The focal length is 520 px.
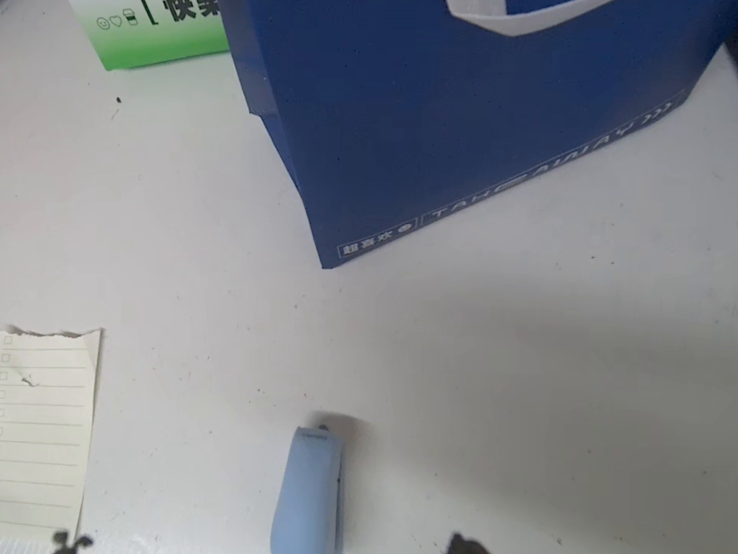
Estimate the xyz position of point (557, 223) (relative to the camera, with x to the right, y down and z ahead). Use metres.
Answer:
(0.090, -0.025, 0.287)

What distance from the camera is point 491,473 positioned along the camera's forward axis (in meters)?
0.25

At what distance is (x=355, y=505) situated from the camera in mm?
248

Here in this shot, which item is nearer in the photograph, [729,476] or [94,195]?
[729,476]

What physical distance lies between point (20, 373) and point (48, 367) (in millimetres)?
20

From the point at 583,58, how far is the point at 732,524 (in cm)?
18.4

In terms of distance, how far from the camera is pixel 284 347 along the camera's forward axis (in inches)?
10.73

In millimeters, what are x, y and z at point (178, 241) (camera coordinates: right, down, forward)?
(-114, -20, 293)

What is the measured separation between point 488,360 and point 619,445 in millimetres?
61

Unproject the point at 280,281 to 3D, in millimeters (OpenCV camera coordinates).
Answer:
(-51, 2, 284)

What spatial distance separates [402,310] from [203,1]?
19.8 centimetres

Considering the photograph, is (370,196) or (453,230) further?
(453,230)

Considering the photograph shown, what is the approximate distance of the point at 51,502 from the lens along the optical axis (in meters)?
0.25

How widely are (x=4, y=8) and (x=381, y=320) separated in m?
0.38

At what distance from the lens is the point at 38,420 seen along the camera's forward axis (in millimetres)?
264

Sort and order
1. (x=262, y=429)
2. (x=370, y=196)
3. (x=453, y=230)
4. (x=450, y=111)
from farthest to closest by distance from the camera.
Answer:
(x=453, y=230), (x=262, y=429), (x=370, y=196), (x=450, y=111)

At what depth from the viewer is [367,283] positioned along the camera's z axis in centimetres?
28.1

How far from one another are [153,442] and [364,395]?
0.376 ft

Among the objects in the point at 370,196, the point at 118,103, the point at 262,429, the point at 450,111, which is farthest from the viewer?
the point at 118,103

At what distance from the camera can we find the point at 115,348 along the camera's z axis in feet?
0.90

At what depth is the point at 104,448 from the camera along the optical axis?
0.26 metres

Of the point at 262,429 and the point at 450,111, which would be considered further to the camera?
the point at 262,429

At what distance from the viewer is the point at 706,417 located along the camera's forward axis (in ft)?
0.84
